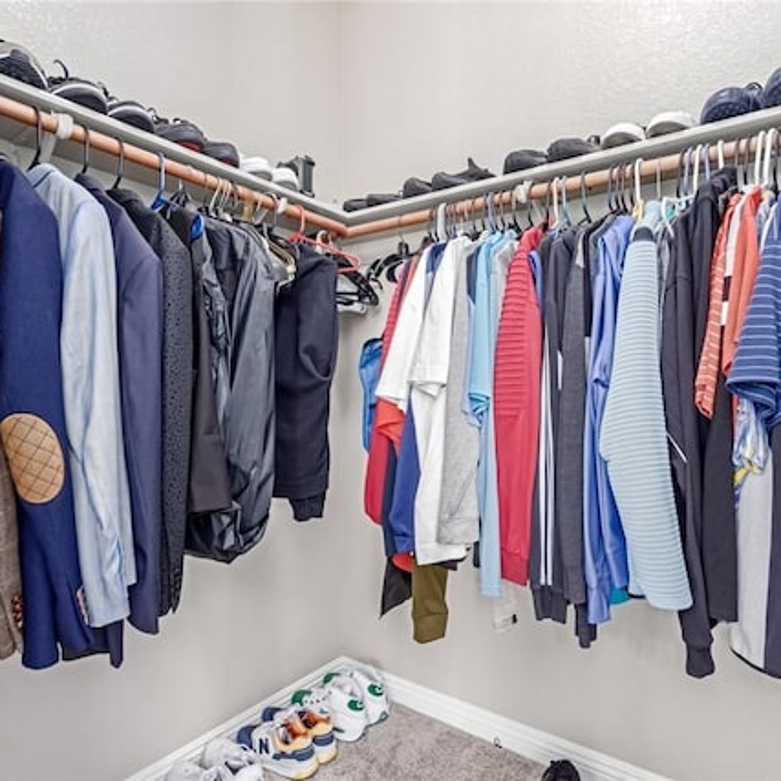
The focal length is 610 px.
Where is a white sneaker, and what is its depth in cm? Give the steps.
Position in the image: (337, 708)
Endpoints: (300, 690), (364, 727)
Size in pixels = √((364 − 300)² + (727 − 690)²) = 74 px
Actual size ≈ 22.4 cm
Distance from the camera = focal length × actual size / size in pixels = 610 × 22.4 / 74 = 184.6 cm
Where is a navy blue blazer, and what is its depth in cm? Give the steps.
Position in the image: (33, 412)
Endpoints: (11, 163), (55, 661)
Size in pixels = √((55 − 11)² + (661 − 163)²) = 500 px
Actual size ≈ 74.9 cm
Distance from the camera = focal length × actual size / size in pixels = 610 × 74.9 / 500 = 91.4 cm
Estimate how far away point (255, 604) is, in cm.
187.3
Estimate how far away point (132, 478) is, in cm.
101.6
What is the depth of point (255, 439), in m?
1.194
